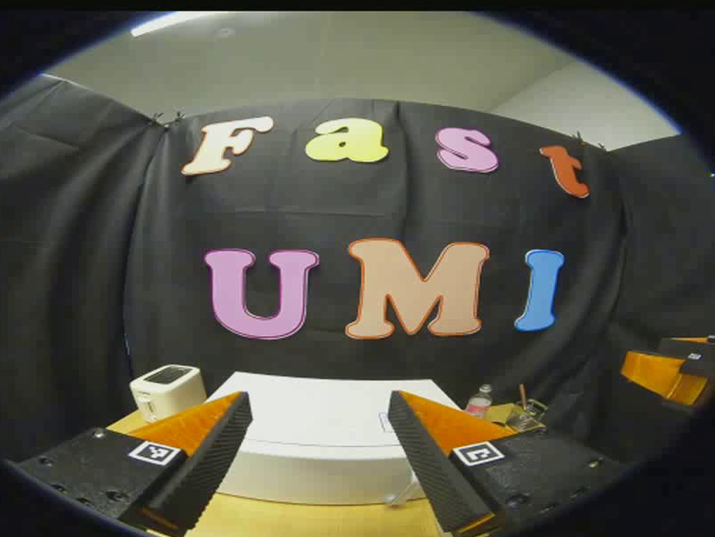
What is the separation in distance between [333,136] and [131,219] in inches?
26.69

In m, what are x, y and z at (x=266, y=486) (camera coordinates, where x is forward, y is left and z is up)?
(0.264, 0.114, -0.342)

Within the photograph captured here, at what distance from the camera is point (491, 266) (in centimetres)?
68.4

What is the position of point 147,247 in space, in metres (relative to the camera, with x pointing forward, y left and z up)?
(0.671, 0.614, 0.085)

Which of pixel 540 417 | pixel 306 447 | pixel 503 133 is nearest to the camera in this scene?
pixel 306 447

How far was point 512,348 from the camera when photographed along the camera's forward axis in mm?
681

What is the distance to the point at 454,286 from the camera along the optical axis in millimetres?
687

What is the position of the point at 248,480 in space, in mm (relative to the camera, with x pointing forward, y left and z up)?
(261, 138, -329)

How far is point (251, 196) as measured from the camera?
68.9 centimetres

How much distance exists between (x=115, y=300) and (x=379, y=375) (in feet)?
2.64

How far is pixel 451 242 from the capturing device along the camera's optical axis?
26.75 inches

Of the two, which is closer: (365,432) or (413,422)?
(413,422)

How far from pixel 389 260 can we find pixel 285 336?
33.6 cm

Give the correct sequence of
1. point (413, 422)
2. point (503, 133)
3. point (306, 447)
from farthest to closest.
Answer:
point (503, 133), point (306, 447), point (413, 422)

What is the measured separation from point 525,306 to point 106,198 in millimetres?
1248

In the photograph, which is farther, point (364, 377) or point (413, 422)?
point (364, 377)

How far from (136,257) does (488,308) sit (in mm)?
1020

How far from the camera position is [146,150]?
0.68 metres

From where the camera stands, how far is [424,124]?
2.288ft

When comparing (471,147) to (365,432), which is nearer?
(365,432)

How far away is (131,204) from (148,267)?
255 mm

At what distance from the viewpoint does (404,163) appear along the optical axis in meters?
0.69

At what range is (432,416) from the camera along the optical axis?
0.10m
